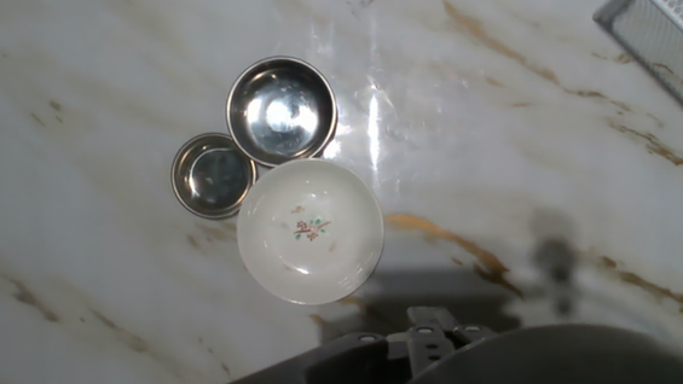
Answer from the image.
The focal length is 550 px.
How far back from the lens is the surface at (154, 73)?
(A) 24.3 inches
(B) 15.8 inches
B

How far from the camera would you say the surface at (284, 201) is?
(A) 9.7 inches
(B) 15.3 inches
B

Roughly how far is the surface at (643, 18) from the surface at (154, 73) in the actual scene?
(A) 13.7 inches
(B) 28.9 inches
A

